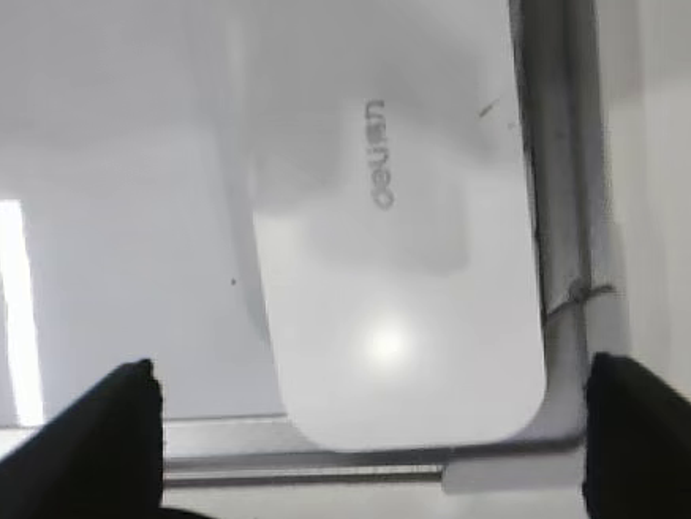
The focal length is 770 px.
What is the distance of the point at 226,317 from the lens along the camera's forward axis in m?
0.212

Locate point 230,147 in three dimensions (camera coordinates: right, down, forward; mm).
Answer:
(-30, -29, 206)

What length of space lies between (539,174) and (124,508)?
128 mm

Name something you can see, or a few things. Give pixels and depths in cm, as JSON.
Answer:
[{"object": "eraser", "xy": [389, 212], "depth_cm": 16.7}]

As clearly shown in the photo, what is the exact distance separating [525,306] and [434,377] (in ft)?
0.086

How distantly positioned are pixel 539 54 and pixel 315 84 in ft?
0.192

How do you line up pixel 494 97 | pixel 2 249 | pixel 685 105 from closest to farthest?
pixel 494 97
pixel 685 105
pixel 2 249

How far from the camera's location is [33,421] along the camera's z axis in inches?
8.89

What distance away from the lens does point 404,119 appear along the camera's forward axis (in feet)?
0.538

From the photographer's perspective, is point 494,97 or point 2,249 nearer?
point 494,97

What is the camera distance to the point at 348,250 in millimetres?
171

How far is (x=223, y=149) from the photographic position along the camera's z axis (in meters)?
0.206

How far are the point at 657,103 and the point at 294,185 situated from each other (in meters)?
0.096

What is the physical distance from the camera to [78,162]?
214 millimetres

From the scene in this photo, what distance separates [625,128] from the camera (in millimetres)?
196

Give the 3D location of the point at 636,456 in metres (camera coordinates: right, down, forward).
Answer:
(0.037, 0.025, 0.097)

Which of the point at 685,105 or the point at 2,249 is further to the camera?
the point at 2,249

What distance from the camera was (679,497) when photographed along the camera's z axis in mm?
86
